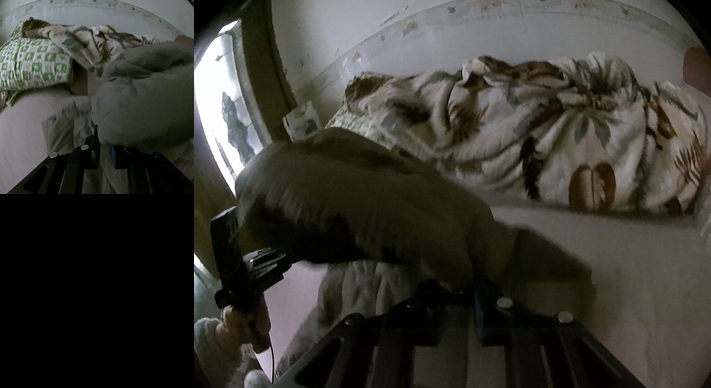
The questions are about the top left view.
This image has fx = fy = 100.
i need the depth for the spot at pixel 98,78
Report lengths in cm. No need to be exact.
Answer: 45
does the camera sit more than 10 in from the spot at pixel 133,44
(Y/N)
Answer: Y
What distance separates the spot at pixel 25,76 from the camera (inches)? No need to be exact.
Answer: 12
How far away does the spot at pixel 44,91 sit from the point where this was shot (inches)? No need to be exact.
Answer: 17
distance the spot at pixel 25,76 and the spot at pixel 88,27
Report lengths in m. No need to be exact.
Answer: 0.50
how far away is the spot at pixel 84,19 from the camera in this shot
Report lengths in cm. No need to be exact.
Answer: 52
